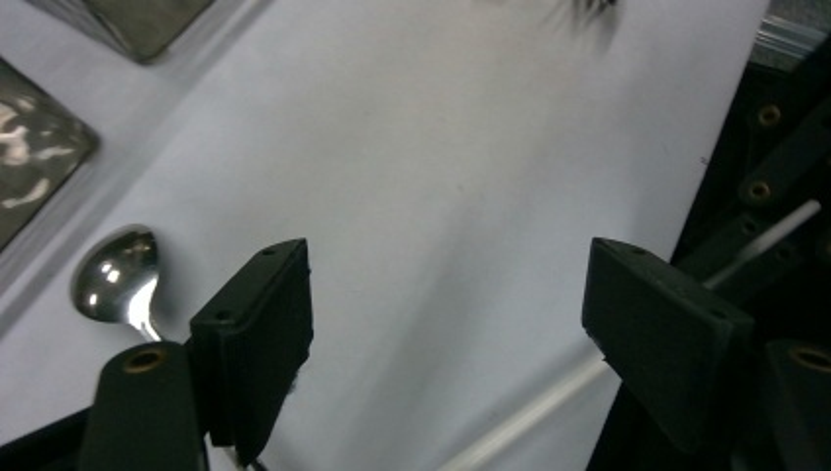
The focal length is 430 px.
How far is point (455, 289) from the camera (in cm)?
16.7
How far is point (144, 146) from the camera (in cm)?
19.2
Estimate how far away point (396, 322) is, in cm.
16.3
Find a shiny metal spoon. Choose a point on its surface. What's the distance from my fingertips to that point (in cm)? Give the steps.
Where the fingertips would meet: pixel (451, 264), depth ≈ 11.4 cm
Shiny metal spoon: pixel (116, 271), depth ≈ 15.9 cm
Forward = object depth - fingertip depth = 15.9 - 11.4 = 4.5 cm
Right of the fingertips ≈ -12.2 cm
Down from the fingertips ≈ 0.6 cm
Straight-line distance = sqrt(forward^2 + right^2 + down^2) = sqrt(4.5^2 + (-12.2)^2 + 0.6^2) = 13.0 cm
